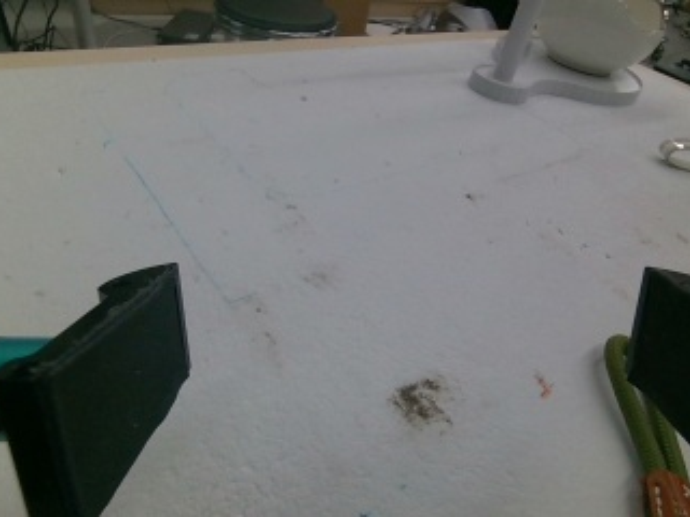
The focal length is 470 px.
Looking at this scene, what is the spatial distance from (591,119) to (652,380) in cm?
42.1

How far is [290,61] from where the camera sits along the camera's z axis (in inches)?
16.42

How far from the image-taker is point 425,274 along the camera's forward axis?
23.3 cm

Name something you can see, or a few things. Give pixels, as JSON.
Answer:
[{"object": "green cord", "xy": [637, 410]}]

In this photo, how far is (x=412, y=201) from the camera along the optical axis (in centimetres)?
28.0

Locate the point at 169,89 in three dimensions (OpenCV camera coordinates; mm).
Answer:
(-126, -122, 339)

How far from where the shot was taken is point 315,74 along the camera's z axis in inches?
15.93

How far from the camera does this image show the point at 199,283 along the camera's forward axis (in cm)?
20.7

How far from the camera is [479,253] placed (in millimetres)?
253

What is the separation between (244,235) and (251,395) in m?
0.089

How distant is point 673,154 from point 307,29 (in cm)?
93.3

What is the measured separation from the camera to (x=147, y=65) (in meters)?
0.364

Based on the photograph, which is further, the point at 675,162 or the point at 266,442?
the point at 675,162

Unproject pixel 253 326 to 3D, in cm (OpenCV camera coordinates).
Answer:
(-3.7, 2.8, 19.3)

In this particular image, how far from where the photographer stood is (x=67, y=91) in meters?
0.314

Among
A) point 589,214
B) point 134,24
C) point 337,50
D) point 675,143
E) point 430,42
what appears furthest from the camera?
point 134,24

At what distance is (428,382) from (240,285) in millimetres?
91

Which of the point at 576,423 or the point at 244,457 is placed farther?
the point at 576,423
